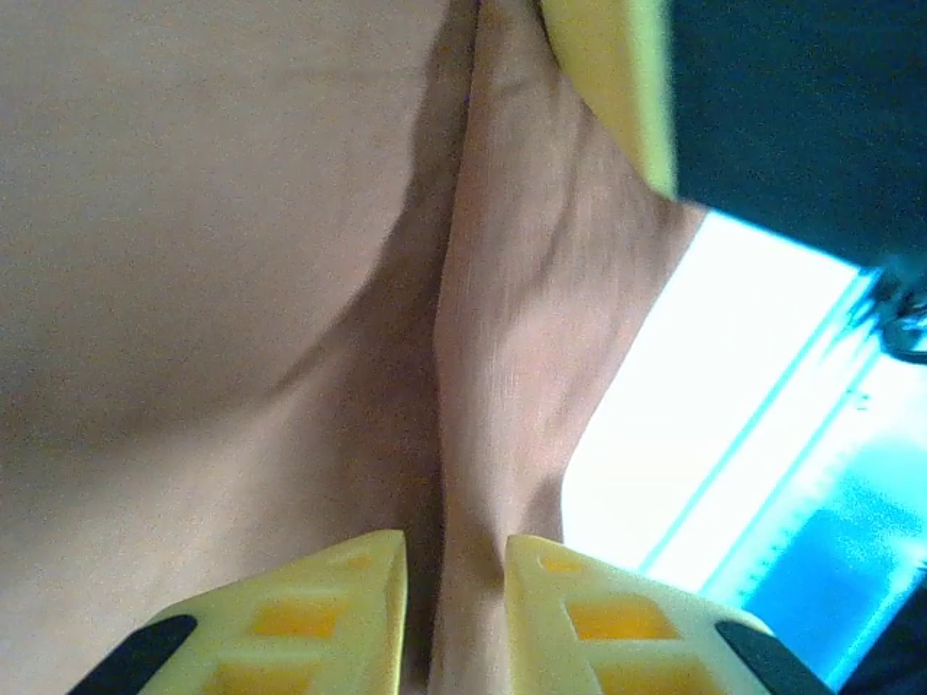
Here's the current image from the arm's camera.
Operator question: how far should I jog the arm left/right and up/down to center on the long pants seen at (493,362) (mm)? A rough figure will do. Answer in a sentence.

Move the gripper 8 millimetres to the right and 13 millimetres up.

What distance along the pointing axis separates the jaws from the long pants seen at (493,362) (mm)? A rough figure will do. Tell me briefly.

Looks like 47 millimetres.

